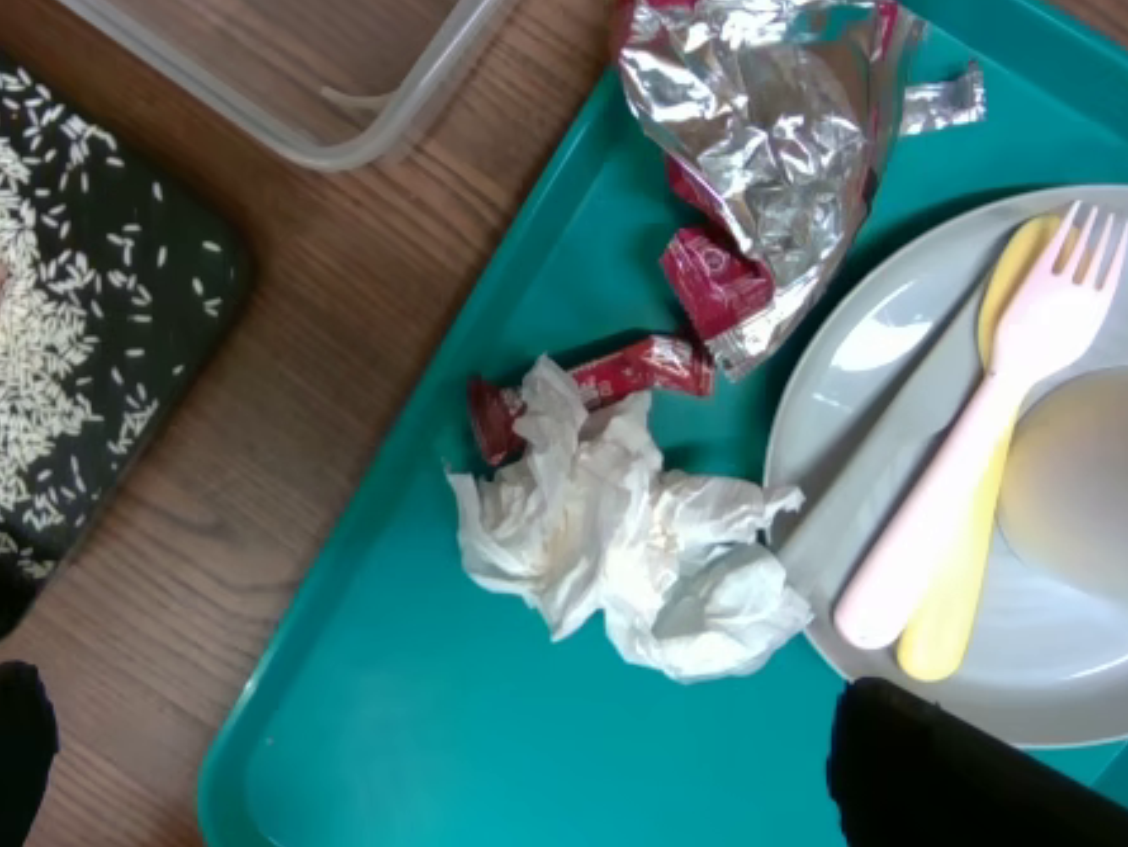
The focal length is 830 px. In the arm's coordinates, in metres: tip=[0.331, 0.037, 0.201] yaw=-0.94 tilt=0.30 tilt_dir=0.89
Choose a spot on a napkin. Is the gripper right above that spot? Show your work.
Napkin: pixel (596, 533)
Spot straight below the gripper: (483, 428)
Error right in the picture: about 0.036 m
Error up in the picture: about -0.027 m
Picture right, in the arm's axes = (cos(yaw), sin(yaw)) = (cos(-0.94), sin(-0.94)) = (0.590, -0.808)
Picture up, in the arm's axes = (-sin(yaw), cos(yaw)) = (0.808, 0.590)
Move = error right * picture right + error up * picture up = 0.036 * (0.590, -0.808) + (-0.027) * (0.808, 0.590) = (-0.001, -0.045) m
Goal = tip + move = (0.331, 0.037) + (-0.001, -0.045) = (0.330, -0.008) m
Distance to move = sqrt((-0.001)^2 + (-0.045)^2) = 0.045 m
Lined up (within 0.02 m)? 0.045 >= 0.02, so no
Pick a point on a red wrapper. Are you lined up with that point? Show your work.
Red wrapper: pixel (721, 285)
Spot straight below the gripper: (483, 428)
Error right in the picture: about 0.071 m
Error up in the picture: about 0.048 m
Picture right, in the arm's axes = (cos(yaw), sin(yaw)) = (cos(-0.94), sin(-0.94)) = (0.590, -0.808)
Picture up, in the arm's axes = (-sin(yaw), cos(yaw)) = (0.808, 0.590)
Move = error right * picture right + error up * picture up = 0.071 * (0.590, -0.808) + 0.048 * (0.808, 0.590) = (0.081, -0.029) m
Goal = tip + move = (0.331, 0.037) + (0.081, -0.029) = (0.412, 0.008) m
Distance to move = sqrt(0.081^2 + (-0.029)^2) = 0.086 m
Lined up (within 0.02 m)? 0.086 >= 0.02, so no
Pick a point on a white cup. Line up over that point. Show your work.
White cup: pixel (1126, 495)
Spot straight below the gripper: (483, 428)
Error right in the picture: about 0.182 m
Error up in the picture: about -0.009 m
Picture right, in the arm's axes = (cos(yaw), sin(yaw)) = (cos(-0.94), sin(-0.94)) = (0.590, -0.808)
Picture up, in the arm's axes = (-sin(yaw), cos(yaw)) = (0.808, 0.590)
Move = error right * picture right + error up * picture up = 0.182 * (0.590, -0.808) + (-0.009) * (0.808, 0.590) = (0.100, -0.152) m
Goal = tip + move = (0.331, 0.037) + (0.100, -0.152) = (0.431, -0.115) m
Distance to move = sqrt(0.100^2 + (-0.152)^2) = 0.182 m
Lined up to begin with (within 0.02 m)? 0.182 >= 0.02, so no
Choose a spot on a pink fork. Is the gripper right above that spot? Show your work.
Pink fork: pixel (1058, 310)
Spot straight below the gripper: (483, 428)
Error right in the picture: about 0.176 m
Error up in the picture: about 0.041 m
Picture right, in the arm's axes = (cos(yaw), sin(yaw)) = (cos(-0.94), sin(-0.94)) = (0.590, -0.808)
Picture up, in the arm's axes = (-sin(yaw), cos(yaw)) = (0.808, 0.590)
Move = error right * picture right + error up * picture up = 0.176 * (0.590, -0.808) + 0.041 * (0.808, 0.590) = (0.137, -0.118) m
Goal = tip + move = (0.331, 0.037) + (0.137, -0.118) = (0.468, -0.081) m
Distance to move = sqrt(0.137^2 + (-0.118)^2) = 0.181 m
Lined up (within 0.02 m)? 0.181 >= 0.02, so no
